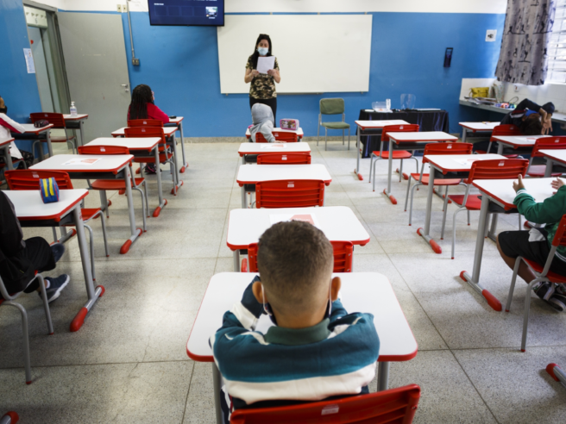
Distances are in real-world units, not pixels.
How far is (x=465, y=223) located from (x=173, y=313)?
9.77 feet

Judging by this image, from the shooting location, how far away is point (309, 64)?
7.56 metres

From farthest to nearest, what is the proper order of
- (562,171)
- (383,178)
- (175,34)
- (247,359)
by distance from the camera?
(175,34) > (383,178) > (562,171) > (247,359)

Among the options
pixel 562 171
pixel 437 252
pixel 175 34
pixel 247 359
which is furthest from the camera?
pixel 175 34

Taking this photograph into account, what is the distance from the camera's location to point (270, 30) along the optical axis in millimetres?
7349

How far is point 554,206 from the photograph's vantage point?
79.1 inches

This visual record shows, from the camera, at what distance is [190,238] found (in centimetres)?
366

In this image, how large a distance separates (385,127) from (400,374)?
3311 mm

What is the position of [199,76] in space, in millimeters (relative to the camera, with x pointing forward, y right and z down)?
(7598, -1600, -2611)

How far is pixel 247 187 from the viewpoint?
294 centimetres

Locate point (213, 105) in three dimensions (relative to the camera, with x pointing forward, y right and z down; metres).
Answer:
(7.78, -1.37, -2.10)

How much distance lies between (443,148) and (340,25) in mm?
4666

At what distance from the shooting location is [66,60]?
7416 mm

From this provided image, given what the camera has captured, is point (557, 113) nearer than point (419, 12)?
Yes

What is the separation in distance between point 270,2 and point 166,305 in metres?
6.41

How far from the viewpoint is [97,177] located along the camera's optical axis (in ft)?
10.7

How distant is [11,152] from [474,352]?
498 centimetres

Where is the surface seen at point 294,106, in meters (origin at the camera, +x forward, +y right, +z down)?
(7.87, 0.23, -2.11)

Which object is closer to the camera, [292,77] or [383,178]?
[383,178]

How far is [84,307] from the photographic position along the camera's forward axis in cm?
252

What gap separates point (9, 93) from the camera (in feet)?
18.8

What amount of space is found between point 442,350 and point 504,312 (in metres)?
0.64

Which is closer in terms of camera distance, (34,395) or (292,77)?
(34,395)
